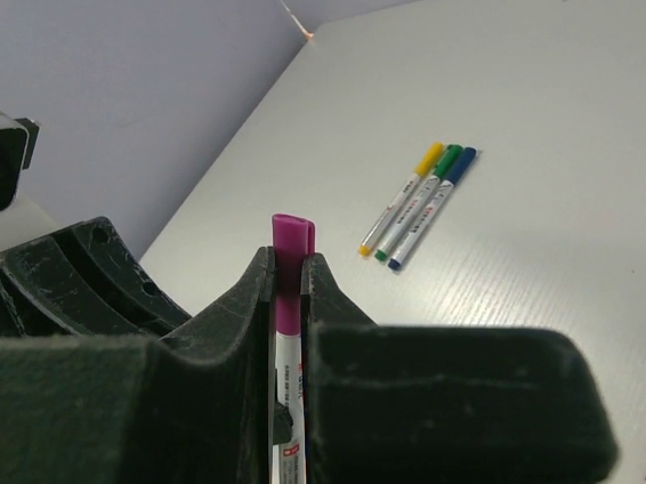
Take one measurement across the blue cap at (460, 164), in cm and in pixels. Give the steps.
True span ≈ 4.0 cm
Edge pixels: (449, 181), (473, 148)
Span in pixels = √((473 − 449)² + (181 − 148)²) = 41 px
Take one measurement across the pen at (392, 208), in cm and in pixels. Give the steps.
True span ≈ 14.0 cm
Edge pixels: (360, 254), (440, 144)
Span in pixels = √((440 − 360)² + (254 − 144)²) = 136 px
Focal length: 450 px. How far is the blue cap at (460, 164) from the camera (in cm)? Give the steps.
Depth = focal length × true span / span in pixels = 450 × 4.0 / 41 = 43.9 cm
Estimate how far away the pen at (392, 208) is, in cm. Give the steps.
Depth = focal length × true span / span in pixels = 450 × 14.0 / 136 = 46.3 cm
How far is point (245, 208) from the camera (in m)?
0.630
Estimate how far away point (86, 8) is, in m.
0.678
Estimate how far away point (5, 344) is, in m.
0.034
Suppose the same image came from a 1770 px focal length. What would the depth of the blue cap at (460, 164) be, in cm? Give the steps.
Depth = focal length × true span / span in pixels = 1770 × 4.0 / 41 = 172.7 cm
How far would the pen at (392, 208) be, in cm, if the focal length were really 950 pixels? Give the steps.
Depth = focal length × true span / span in pixels = 950 × 14.0 / 136 = 97.8 cm
